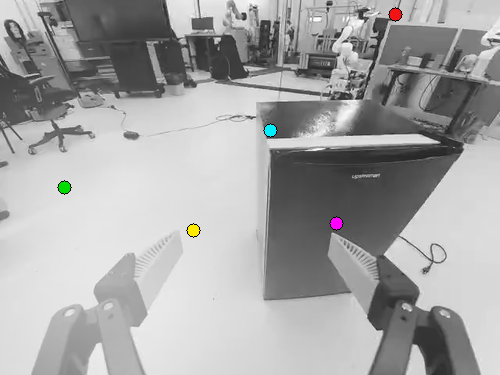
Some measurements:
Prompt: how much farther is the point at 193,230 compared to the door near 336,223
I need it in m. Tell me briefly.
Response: Relative to the door near 336,223, the point at 193,230 is further back by 0.68 metres.

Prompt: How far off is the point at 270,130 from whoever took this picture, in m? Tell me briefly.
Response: Seen from the camera, the point at 270,130 lies at a depth of 0.52 metres.

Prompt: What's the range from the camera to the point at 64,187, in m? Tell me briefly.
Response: The range from the camera to the point at 64,187 is 1.59 metres.

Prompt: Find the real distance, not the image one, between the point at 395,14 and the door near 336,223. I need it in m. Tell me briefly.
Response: As the crow flies, the point at 395,14 to the door near 336,223 is 8.39 metres.

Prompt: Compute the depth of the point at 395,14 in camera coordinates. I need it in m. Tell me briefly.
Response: In this image, the depth of the point at 395,14 is roughly 5.41 metres.

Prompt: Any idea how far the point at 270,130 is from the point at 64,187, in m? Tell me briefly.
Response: The 3D distance between the point at 270,130 and the point at 64,187 comes to 2.03 metres.

